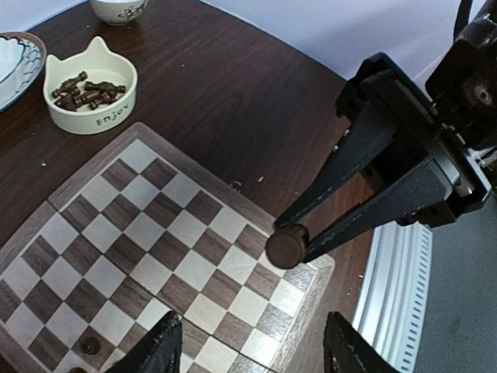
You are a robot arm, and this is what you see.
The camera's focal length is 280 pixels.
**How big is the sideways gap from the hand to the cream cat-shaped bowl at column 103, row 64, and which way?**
21.8 cm left

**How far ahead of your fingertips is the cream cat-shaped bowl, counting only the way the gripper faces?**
32.0 cm

